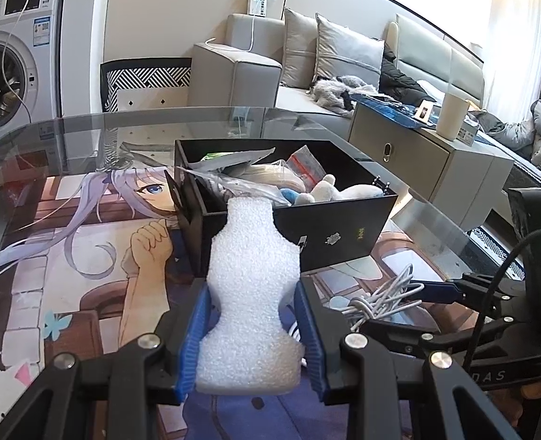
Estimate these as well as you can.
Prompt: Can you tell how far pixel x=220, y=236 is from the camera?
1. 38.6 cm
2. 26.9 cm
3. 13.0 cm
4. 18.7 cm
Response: 3.

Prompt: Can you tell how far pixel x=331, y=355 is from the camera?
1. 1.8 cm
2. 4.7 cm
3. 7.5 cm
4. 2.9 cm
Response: 3.

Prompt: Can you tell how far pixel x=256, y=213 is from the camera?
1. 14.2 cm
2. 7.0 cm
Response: 1.

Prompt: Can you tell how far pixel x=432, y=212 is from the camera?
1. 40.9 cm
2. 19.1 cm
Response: 1.

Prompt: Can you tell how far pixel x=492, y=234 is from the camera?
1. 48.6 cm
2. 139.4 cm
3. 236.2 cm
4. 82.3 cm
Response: 2.

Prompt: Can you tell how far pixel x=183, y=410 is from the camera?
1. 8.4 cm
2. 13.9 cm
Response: 2.

